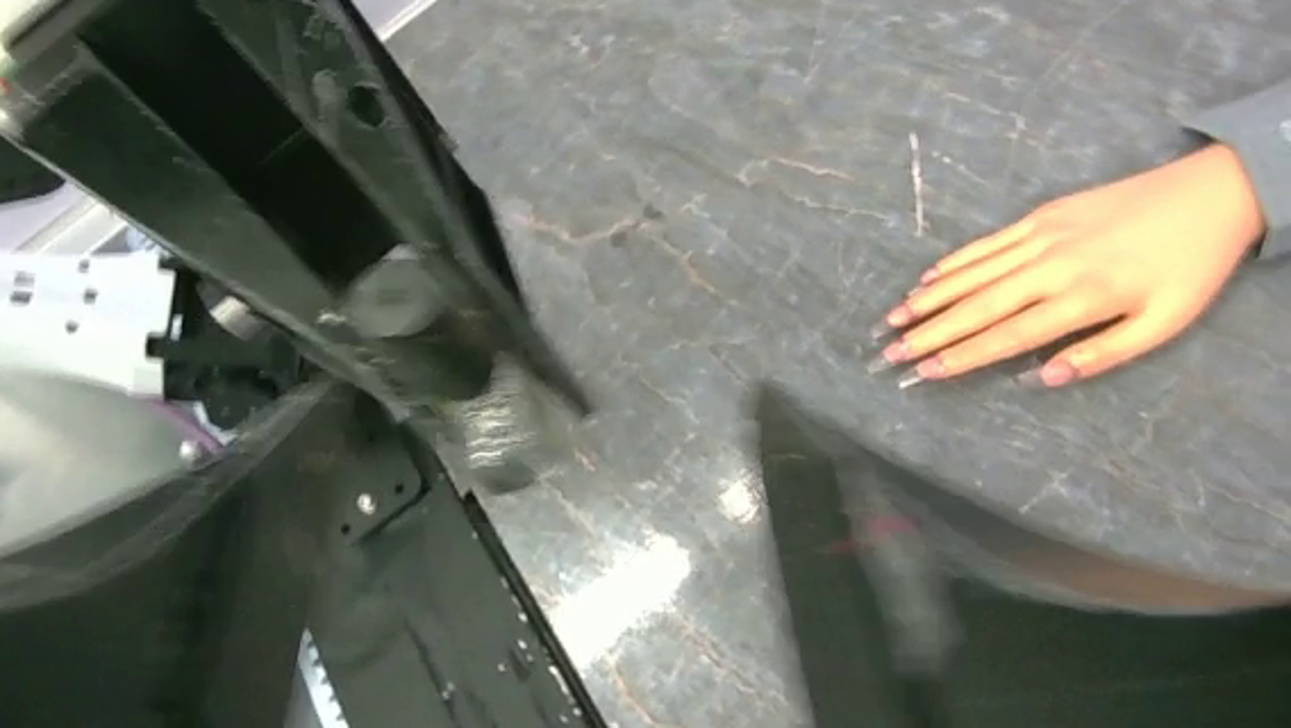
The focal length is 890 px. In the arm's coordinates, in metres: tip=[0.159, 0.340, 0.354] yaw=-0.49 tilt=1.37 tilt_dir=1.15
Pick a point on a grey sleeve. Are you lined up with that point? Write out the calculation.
Grey sleeve: pixel (1253, 123)
Spot straight below the gripper: (785, 635)
Offset right in the picture ≈ 0.252 m
Offset up in the picture ≈ 0.207 m
Picture right, in the arm's axes = (cos(yaw), sin(yaw)) = (cos(-0.49), sin(-0.49)) = (0.882, -0.471)
Picture up, in the arm's axes = (-sin(yaw), cos(yaw)) = (0.471, 0.882)
Move = offset right * picture right + offset up * picture up = 0.252 * (0.882, -0.471) + 0.207 * (0.471, 0.882) = (0.320, 0.064) m
Target = tip + move = (0.159, 0.340) + (0.320, 0.064) = (0.479, 0.404) m
Distance to move = sqrt(0.320^2 + 0.064^2) = 0.326 m
Lined up (within 0.02 m)? 0.326 >= 0.02, so no
